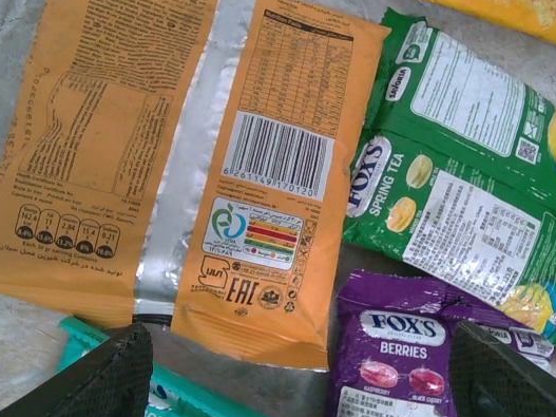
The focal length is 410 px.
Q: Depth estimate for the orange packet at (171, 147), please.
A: about 168 mm
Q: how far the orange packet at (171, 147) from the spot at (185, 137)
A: about 7 mm
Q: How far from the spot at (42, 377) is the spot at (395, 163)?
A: about 188 mm
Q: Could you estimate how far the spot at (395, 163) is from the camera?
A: about 201 mm
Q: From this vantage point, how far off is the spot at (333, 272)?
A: about 186 mm
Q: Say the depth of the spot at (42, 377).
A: about 184 mm
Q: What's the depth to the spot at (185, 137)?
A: about 170 mm
